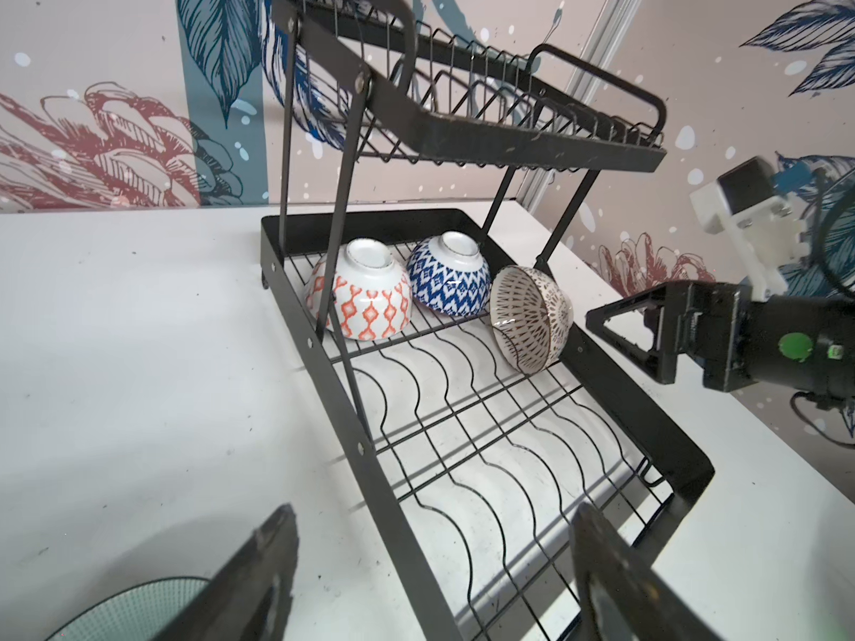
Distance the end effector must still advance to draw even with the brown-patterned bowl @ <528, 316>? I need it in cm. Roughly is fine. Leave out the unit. 30
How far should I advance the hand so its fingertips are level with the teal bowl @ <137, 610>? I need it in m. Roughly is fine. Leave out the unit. 0.03
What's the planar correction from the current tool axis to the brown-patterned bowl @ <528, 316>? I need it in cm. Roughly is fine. 11 right, then 10 down
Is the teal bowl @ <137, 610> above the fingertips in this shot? no
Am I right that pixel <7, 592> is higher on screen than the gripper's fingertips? no
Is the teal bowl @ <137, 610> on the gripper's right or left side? left
